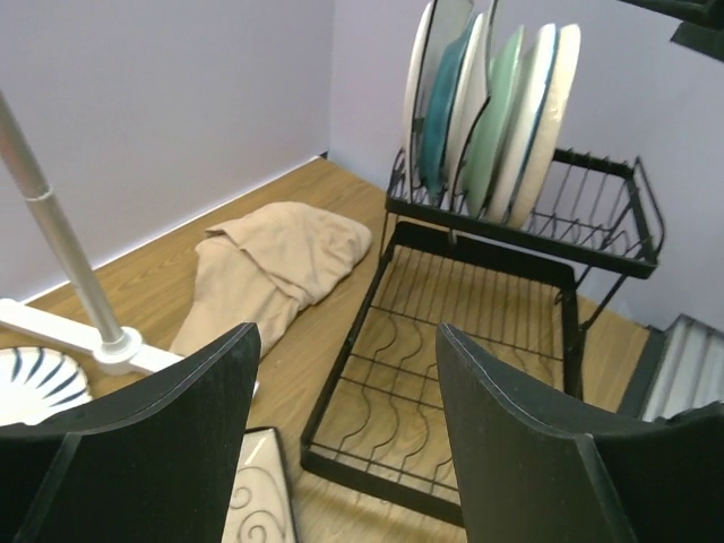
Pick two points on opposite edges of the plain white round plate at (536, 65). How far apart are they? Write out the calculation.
Physical size ≈ 17.8 cm
Opposite edges: (499, 221), (546, 25)
Size in pixels = √((546 − 499)² + (221 − 25)²) = 202 px
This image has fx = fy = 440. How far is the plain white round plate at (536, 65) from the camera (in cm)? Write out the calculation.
Depth = focal length × physical size ÷ size in pixels = 440 × 17.8 ÷ 202 = 38.8 cm
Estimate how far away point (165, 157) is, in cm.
68.3
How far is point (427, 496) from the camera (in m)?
0.411
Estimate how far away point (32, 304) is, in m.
0.611
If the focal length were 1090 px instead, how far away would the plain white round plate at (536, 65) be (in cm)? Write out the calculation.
Depth = focal length × physical size ÷ size in pixels = 1090 × 17.8 ÷ 202 = 96.0 cm
